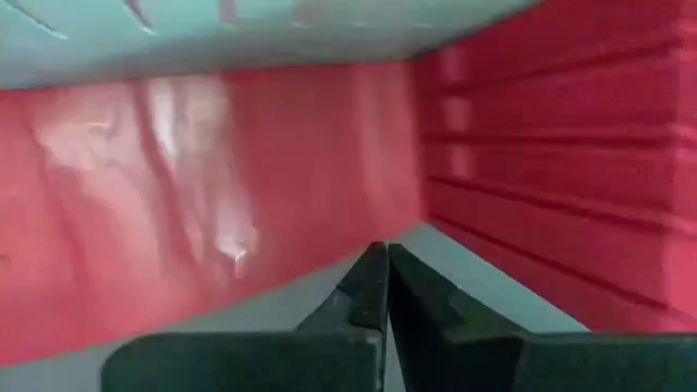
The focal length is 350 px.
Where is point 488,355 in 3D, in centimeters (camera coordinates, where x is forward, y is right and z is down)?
(4.3, 1.6, 1.9)

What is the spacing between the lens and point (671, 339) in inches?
1.37

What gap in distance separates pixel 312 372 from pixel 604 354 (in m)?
0.030

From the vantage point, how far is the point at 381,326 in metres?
0.061

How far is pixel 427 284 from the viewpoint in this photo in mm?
76

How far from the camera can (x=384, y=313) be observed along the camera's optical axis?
2.66 inches

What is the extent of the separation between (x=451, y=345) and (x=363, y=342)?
0.026 meters

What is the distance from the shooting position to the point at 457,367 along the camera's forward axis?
52 mm

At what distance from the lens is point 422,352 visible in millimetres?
69

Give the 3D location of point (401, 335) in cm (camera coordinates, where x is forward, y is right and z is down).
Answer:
(8.5, 1.1, 3.4)

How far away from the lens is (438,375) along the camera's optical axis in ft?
0.198

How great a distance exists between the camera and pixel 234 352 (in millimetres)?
35

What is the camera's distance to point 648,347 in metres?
0.035

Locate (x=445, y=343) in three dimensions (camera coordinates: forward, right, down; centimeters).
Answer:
(5.6, 1.5, 2.4)
